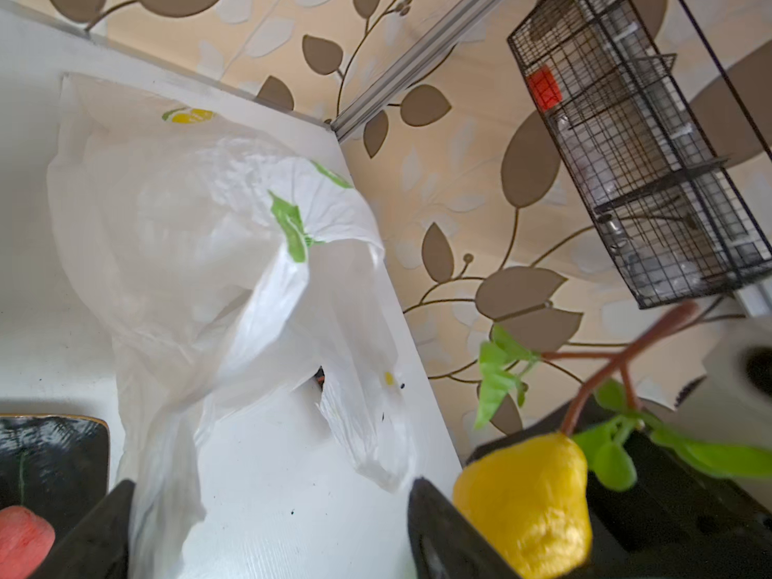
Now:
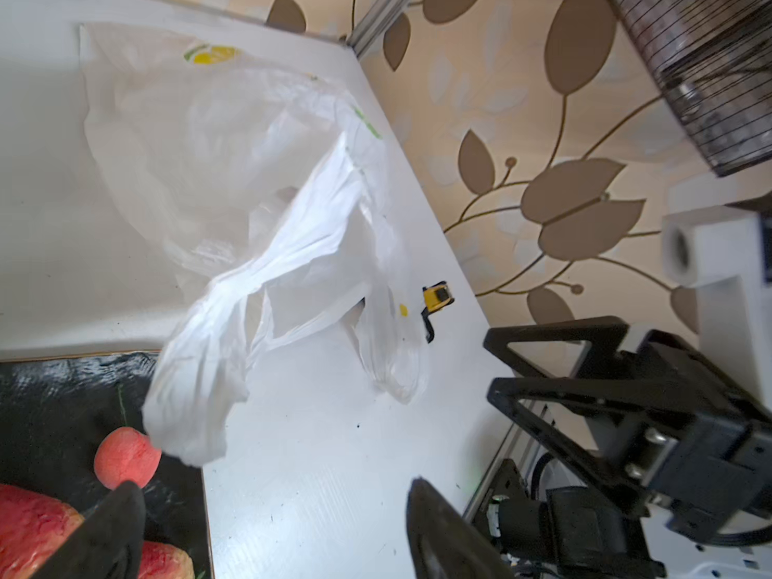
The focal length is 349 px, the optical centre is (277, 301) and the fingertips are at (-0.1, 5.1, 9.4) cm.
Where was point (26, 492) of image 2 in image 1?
out of view
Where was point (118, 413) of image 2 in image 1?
[15, 486]
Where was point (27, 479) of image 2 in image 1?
out of view
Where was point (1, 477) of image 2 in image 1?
out of view
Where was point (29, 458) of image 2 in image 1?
out of view
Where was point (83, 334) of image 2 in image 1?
out of view
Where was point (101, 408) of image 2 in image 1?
out of view
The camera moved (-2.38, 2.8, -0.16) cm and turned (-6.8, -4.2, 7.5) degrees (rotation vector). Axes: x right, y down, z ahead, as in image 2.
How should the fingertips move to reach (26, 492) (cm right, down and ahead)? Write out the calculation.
In image 1: out of view, so can't triangulate
Depth by eye: about 19.7 cm
Right of the camera: about -14.2 cm
Down from the camera: about 10.1 cm
From the fingertips = (right, down, depth) - fingertips = (-14.2, 10.1, 19.7) - (-0.1, 5.1, 9.4) = (-14.1, 5.0, 10.3) cm
Between the fingers? no
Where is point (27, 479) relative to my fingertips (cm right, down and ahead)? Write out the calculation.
In image 1: out of view, so can't triangulate
Depth by eye: about 21.4 cm
Right of the camera: about -15.4 cm
Down from the camera: about 10.3 cm
From the fingertips = (right, down, depth) - fingertips = (-15.4, 10.3, 21.4) - (-0.1, 5.1, 9.4) = (-15.3, 5.2, 12.0) cm
Between the fingers? no
